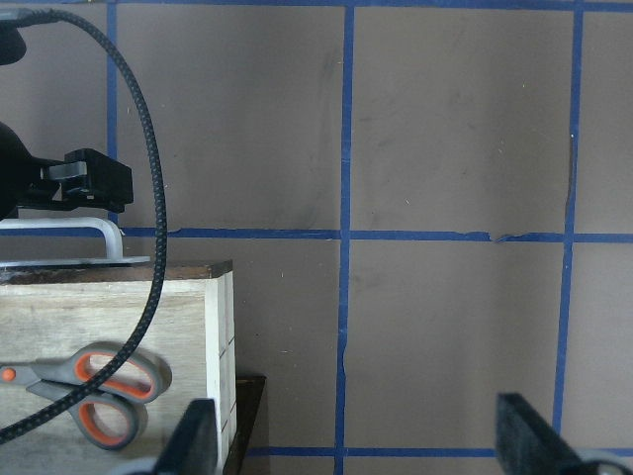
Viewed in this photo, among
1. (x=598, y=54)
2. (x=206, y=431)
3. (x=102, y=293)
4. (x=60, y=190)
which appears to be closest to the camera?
(x=206, y=431)

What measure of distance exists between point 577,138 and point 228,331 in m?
0.40

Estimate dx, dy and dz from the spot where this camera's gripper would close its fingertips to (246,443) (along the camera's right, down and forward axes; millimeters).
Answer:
(-68, 104, 202)

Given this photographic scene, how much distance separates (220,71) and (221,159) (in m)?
0.09

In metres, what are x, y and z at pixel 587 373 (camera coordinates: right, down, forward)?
(0.294, 0.146, 0.498)

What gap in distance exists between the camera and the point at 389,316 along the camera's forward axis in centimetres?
49.1

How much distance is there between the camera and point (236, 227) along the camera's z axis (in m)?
0.48

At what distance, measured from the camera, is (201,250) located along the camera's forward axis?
1.588 feet

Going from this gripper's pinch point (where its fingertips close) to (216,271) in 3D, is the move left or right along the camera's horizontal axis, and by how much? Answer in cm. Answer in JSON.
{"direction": "left", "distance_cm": 8.7}

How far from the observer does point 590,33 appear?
0.47m

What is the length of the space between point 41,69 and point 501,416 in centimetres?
52.4

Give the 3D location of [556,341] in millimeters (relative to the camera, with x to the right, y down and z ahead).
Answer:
(257, 111, 495)

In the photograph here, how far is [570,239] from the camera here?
48.6 cm

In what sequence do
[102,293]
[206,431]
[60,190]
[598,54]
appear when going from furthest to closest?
1. [598,54]
2. [102,293]
3. [60,190]
4. [206,431]

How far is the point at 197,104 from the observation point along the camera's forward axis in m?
0.47

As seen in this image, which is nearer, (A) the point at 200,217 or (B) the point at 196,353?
(B) the point at 196,353

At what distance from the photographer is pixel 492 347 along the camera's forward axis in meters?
0.49

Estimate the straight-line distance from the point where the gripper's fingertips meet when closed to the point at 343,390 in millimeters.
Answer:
353

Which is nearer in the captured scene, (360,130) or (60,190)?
(60,190)

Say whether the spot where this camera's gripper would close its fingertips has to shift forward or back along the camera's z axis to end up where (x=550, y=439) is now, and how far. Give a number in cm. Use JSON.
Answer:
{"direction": "back", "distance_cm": 4.5}

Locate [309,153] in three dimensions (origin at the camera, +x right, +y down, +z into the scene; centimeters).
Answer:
(-0.9, -8.9, 47.7)

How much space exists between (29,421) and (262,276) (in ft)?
0.85

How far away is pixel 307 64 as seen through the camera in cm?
47.0

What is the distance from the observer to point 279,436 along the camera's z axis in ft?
1.64

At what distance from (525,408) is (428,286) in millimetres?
362

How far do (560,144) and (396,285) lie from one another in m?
0.23

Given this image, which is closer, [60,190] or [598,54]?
[60,190]
